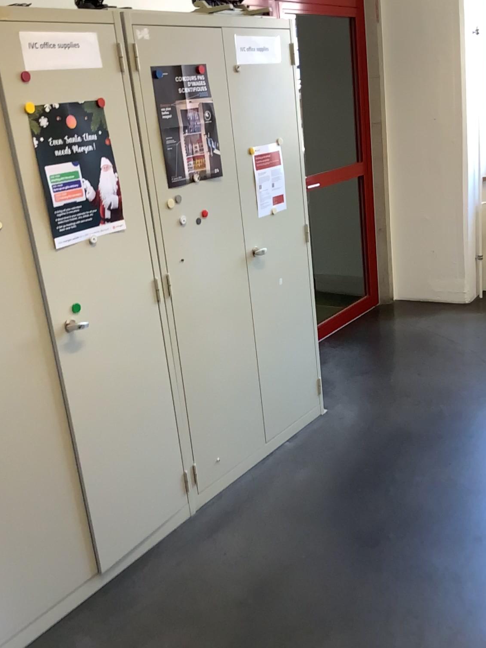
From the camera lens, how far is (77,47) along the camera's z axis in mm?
2126

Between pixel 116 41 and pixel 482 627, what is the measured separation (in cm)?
217

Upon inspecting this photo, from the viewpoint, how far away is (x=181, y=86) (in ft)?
8.25

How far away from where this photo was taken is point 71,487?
2327mm

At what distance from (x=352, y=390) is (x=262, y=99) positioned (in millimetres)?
1665

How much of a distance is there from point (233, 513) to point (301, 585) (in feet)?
1.70

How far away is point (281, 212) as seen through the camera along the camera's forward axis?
3.11 metres

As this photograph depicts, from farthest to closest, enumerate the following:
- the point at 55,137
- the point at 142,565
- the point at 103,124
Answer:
the point at 142,565, the point at 103,124, the point at 55,137

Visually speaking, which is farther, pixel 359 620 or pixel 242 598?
pixel 242 598

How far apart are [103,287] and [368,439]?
5.05 ft

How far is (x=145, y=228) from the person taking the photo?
8.03 feet

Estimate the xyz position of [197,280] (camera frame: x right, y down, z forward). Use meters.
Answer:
(-0.18, -0.17, 2.73)

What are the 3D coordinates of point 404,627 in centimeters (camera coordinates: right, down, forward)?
(49, 91, 208)

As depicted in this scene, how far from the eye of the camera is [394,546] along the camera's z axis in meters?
2.45

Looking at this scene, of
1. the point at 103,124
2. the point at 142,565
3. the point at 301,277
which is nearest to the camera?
the point at 103,124

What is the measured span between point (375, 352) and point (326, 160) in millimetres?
1440

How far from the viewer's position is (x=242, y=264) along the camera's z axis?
295 centimetres

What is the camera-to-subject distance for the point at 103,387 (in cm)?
238

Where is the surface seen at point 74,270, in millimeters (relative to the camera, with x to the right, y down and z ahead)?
(-541, -171, 2217)

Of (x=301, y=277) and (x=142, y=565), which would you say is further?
(x=301, y=277)

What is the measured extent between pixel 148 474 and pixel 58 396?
561 mm

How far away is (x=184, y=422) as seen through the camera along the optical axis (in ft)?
9.03
